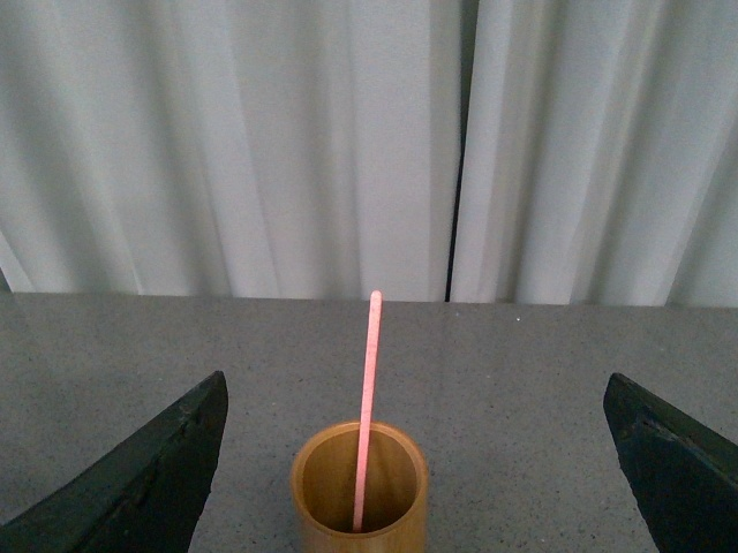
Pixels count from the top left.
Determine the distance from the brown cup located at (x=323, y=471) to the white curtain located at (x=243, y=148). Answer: about 0.402 metres
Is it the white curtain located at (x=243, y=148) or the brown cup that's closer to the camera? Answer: the brown cup
